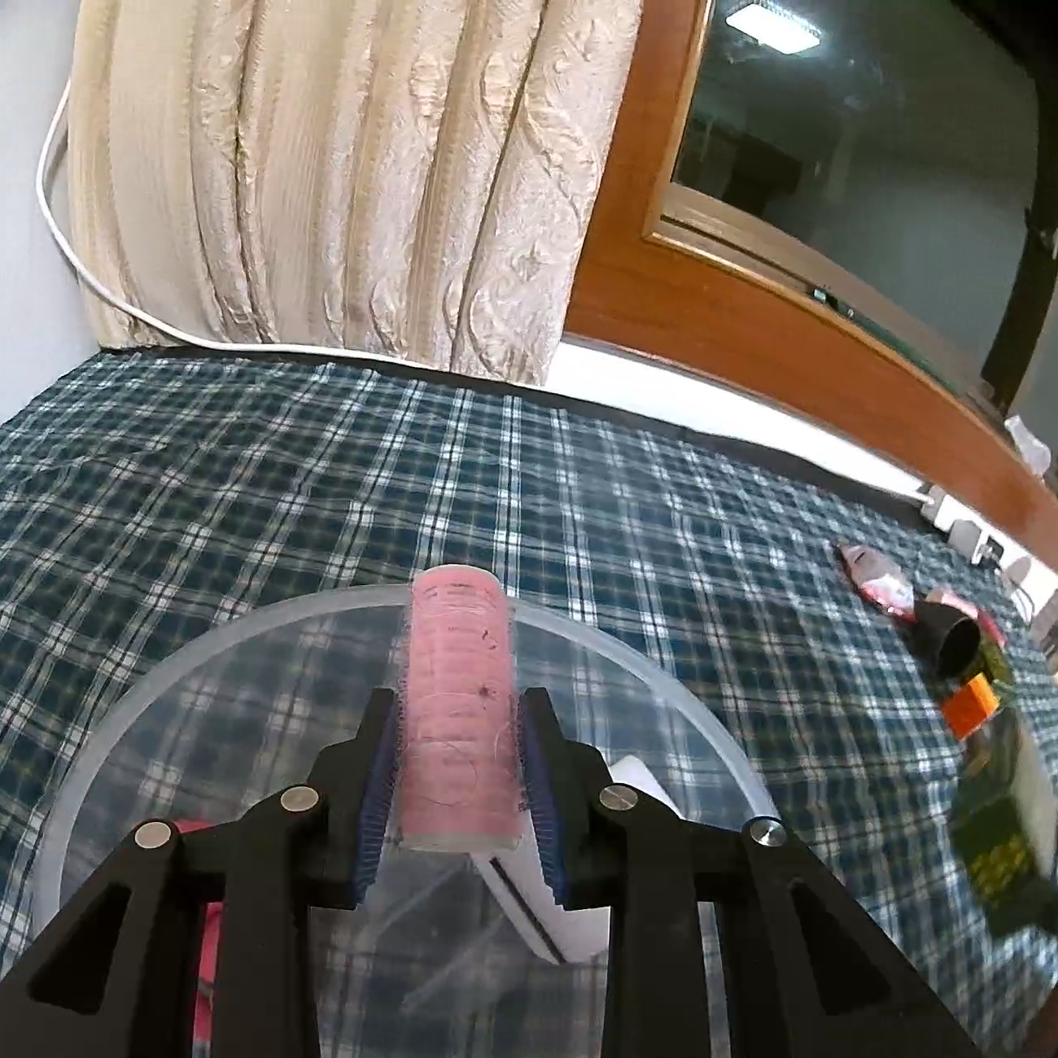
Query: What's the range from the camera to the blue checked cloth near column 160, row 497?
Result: 0.23 m
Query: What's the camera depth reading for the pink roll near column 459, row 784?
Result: 0.10 m
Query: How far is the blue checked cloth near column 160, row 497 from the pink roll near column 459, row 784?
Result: 0.23 m
